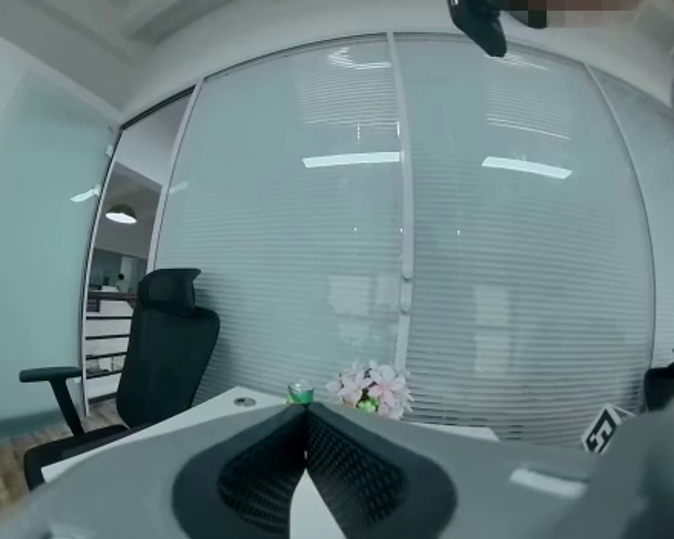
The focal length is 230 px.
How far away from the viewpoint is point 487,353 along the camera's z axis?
631 millimetres

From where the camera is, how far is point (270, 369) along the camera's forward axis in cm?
74.2

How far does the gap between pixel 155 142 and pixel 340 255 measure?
62.00 inches

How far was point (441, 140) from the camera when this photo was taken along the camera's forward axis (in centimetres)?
76.9

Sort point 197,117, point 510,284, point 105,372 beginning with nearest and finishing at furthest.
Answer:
point 510,284
point 197,117
point 105,372

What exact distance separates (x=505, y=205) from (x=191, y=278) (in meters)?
1.096

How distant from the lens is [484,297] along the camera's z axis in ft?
2.174

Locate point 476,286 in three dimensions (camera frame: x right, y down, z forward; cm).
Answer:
(43.1, 4.5, 67.2)

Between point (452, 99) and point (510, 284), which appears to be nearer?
point (510, 284)

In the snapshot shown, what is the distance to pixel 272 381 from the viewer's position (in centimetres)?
73.3

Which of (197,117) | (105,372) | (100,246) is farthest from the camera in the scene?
(105,372)

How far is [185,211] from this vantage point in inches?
36.44

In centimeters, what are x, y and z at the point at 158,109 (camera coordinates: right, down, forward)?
(-123.6, -121.2, 122.9)

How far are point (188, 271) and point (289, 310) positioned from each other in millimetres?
401

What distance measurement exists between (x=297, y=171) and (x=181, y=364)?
2.649 ft

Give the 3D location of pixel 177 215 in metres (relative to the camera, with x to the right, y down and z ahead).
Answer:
(-0.739, -0.271, 0.932)

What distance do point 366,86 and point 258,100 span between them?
1.654ft

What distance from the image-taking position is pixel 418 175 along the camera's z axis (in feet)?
2.499

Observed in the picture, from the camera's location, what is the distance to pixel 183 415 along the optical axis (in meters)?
0.429

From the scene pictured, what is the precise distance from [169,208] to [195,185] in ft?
0.604

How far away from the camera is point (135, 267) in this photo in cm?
122.8

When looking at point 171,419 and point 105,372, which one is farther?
point 105,372

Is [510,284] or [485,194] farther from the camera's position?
[485,194]
